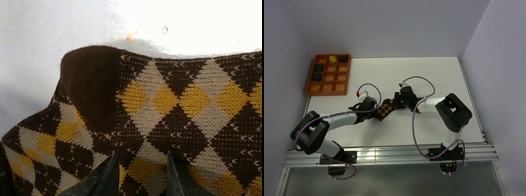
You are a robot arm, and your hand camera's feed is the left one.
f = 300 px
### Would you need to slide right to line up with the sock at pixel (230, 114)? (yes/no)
Yes.

